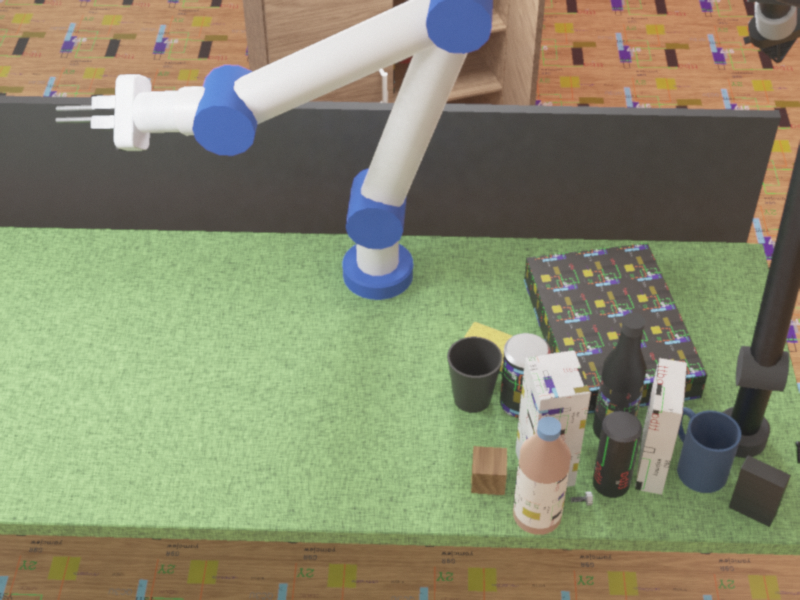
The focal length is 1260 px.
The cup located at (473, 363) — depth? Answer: about 1.88 metres
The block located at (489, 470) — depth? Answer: about 1.74 metres
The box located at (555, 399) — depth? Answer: about 1.63 metres
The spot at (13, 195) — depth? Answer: about 2.24 metres
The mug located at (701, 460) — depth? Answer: about 1.72 metres
